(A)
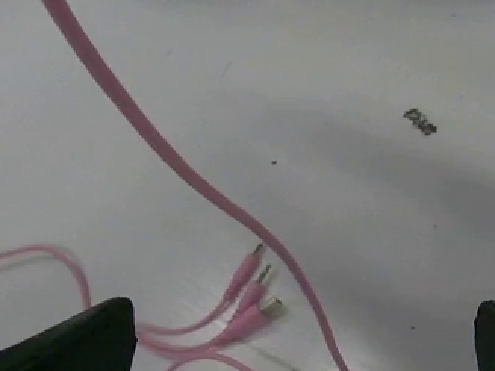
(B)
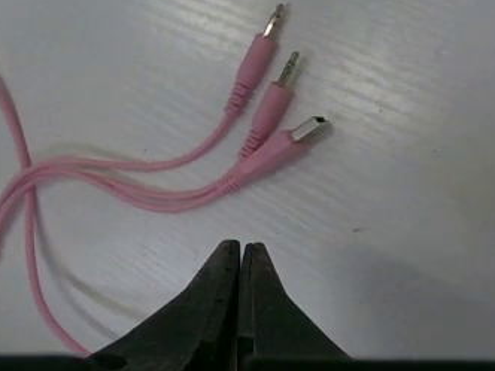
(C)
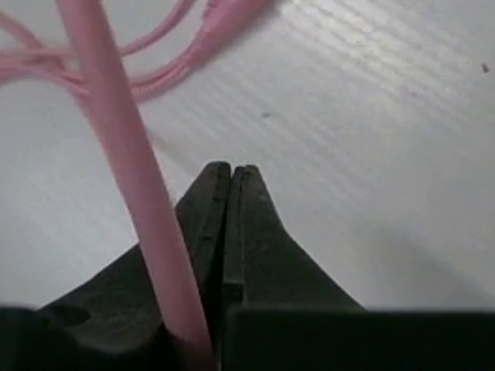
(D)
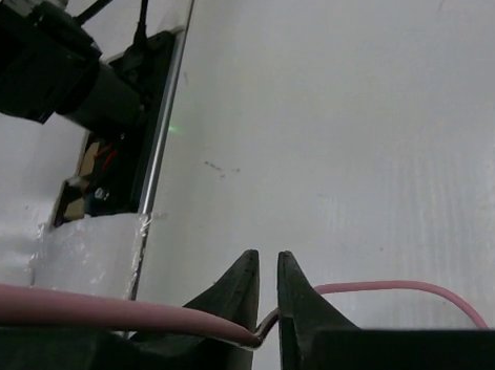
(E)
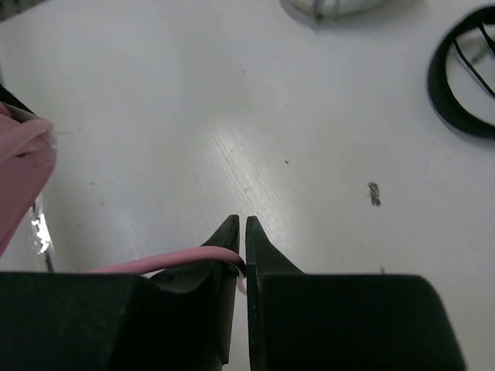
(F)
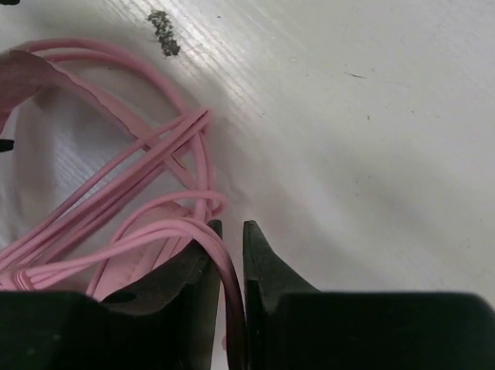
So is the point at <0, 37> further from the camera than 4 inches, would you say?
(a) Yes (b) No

(a)

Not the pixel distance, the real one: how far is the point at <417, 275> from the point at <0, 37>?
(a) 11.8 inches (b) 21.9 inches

(a)

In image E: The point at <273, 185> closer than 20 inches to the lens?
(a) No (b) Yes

(b)

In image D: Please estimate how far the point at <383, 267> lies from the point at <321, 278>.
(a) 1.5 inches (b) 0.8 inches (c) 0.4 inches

(a)

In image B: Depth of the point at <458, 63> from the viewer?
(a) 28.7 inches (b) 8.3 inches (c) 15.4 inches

(b)

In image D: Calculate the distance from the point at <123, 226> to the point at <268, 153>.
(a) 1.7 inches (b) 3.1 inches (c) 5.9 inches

(c)

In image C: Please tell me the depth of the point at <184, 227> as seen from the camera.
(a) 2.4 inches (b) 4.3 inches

(b)

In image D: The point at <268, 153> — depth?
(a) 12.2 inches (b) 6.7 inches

(a)

